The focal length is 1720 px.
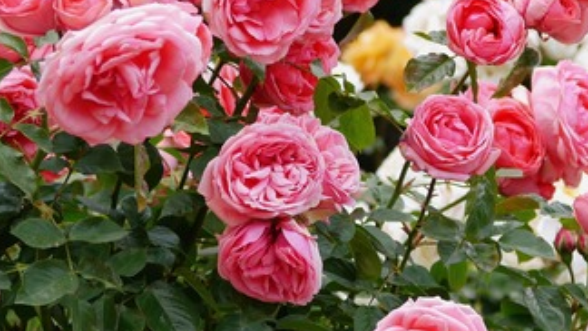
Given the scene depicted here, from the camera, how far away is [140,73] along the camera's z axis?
132 cm

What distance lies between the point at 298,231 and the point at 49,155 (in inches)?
11.4

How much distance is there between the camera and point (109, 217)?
5.17 feet

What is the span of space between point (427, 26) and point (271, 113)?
118 cm

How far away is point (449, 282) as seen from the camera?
176 centimetres

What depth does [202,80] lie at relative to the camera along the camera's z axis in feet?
5.15

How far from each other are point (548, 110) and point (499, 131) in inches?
2.0

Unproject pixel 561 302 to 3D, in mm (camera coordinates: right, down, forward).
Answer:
(250, 128, 1603)

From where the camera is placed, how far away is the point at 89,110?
4.40 ft

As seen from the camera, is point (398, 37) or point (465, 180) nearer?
point (465, 180)

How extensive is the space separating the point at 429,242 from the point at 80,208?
1.27 feet

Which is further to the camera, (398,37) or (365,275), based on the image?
(398,37)

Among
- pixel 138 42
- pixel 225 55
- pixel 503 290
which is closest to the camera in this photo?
pixel 138 42

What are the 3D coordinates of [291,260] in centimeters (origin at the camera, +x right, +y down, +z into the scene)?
(0, 8, 145)

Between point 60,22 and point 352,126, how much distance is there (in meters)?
0.37

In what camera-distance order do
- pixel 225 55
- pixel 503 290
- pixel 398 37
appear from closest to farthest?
pixel 225 55 < pixel 503 290 < pixel 398 37

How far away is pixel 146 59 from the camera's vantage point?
132 centimetres

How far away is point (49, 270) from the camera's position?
1468 mm

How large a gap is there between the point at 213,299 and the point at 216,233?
88 millimetres

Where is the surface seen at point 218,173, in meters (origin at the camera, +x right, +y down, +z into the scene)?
(-0.06, 0.01, 1.44)

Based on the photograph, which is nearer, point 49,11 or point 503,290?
point 49,11

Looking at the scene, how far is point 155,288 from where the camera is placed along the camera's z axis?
153 centimetres

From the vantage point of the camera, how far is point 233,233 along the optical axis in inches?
57.8
